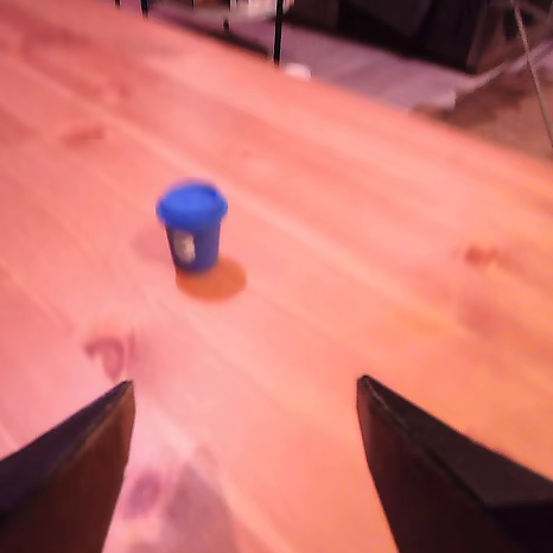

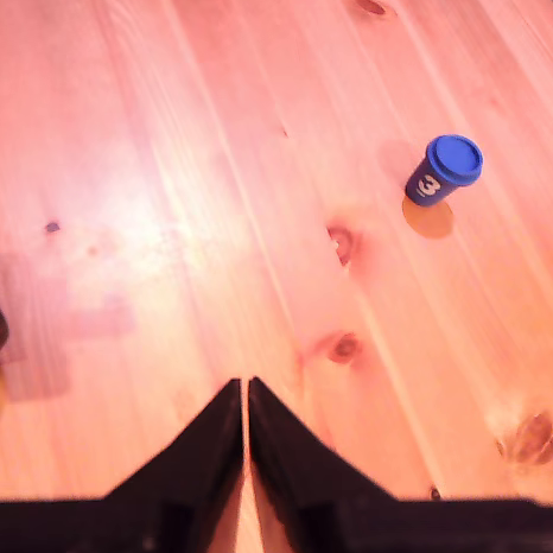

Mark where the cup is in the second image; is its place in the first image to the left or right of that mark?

Left

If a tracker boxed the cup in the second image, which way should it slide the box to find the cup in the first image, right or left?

Left

